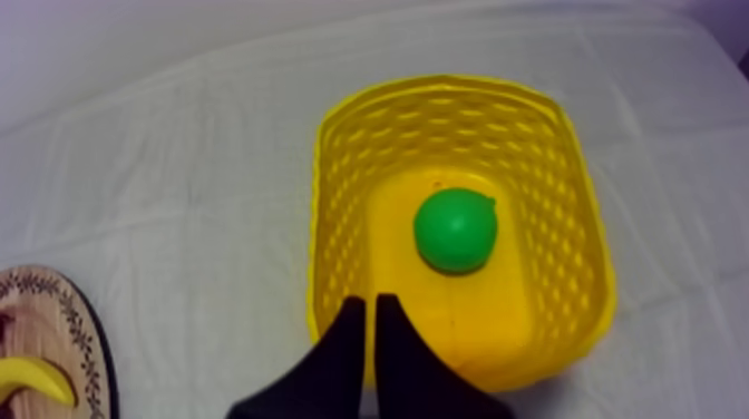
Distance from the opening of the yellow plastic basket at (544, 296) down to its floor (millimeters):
101 millimetres
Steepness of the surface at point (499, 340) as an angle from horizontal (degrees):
5°
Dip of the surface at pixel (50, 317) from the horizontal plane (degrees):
8°
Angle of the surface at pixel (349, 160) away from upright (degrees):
12°
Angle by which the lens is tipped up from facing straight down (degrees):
29°
